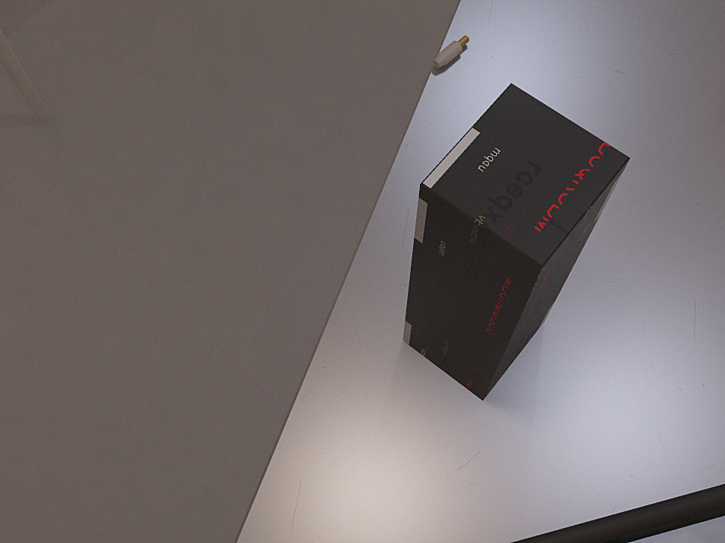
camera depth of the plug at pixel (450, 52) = 0.64m
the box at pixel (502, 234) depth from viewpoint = 0.36m
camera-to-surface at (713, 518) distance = 0.50m
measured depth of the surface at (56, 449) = 1.34m
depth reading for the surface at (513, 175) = 0.37m
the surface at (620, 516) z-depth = 0.42m
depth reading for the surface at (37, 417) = 1.36m
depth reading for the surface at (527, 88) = 0.64m
